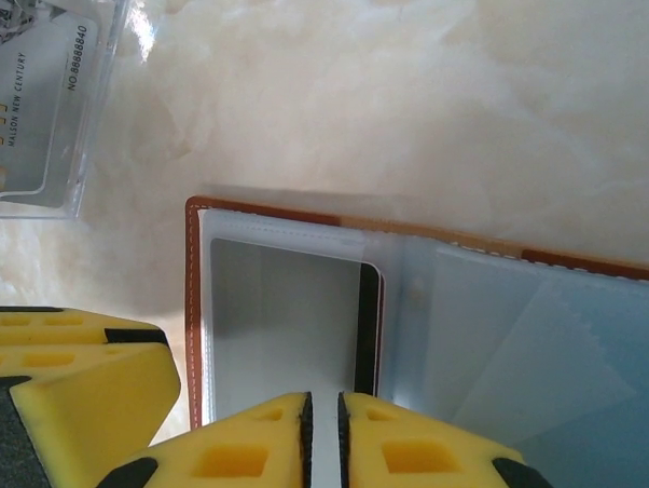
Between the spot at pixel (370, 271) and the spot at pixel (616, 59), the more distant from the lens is the spot at pixel (370, 271).
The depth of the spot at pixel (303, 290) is 119 millimeters.
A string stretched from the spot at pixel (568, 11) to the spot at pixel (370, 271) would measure 65 millimeters.
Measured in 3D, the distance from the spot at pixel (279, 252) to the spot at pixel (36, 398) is 66 millimeters.
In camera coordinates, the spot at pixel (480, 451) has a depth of 64 millimeters.
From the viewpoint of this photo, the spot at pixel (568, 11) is 75 millimeters away.
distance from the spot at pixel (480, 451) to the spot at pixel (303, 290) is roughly 66 millimeters
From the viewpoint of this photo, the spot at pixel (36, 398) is 78 millimeters away.
